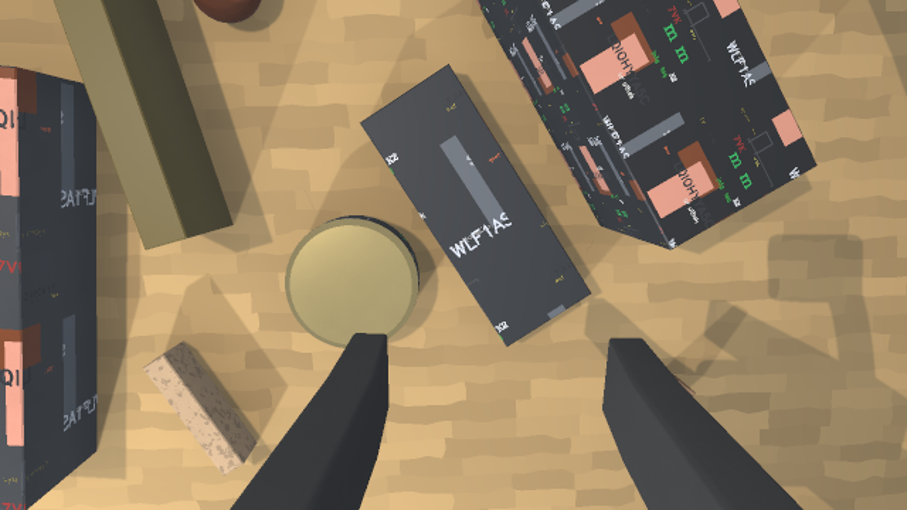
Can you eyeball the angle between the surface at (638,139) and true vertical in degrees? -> 90°
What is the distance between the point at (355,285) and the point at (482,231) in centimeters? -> 8.8cm
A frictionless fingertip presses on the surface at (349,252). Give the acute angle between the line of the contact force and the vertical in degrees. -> 0°
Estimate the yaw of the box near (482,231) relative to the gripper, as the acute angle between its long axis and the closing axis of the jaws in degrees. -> 56°
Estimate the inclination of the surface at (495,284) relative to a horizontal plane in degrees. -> 0°
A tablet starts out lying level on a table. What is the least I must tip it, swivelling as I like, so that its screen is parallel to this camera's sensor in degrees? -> 8°
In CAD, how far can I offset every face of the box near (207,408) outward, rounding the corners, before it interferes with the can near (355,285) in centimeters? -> 8.4cm
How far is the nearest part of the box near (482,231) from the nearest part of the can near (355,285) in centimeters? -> 1.8cm
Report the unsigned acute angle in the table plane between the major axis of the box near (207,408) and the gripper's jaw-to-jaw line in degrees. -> 57°
